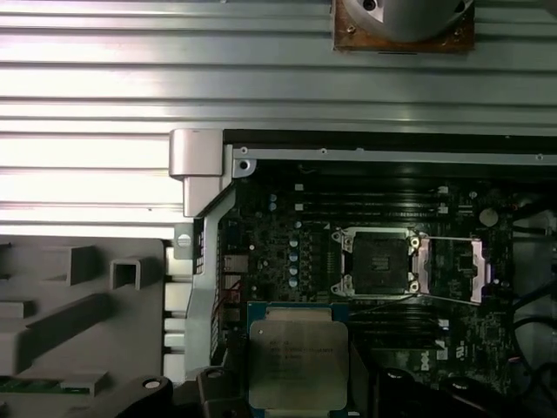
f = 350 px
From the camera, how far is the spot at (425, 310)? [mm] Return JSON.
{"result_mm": 362}
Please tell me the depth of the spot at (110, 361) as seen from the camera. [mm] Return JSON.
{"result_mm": 377}
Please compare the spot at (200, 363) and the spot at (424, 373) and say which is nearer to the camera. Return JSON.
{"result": "spot at (200, 363)"}
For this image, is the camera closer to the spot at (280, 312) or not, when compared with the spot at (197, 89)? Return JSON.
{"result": true}
